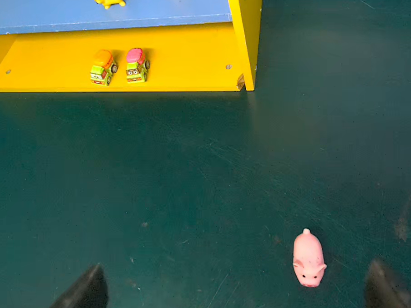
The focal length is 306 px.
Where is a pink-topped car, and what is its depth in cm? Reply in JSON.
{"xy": [138, 65], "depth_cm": 49.4}
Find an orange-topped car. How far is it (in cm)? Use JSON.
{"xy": [103, 67], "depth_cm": 50.3}
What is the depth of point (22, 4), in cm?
44.9
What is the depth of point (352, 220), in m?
0.354
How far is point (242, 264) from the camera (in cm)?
35.0
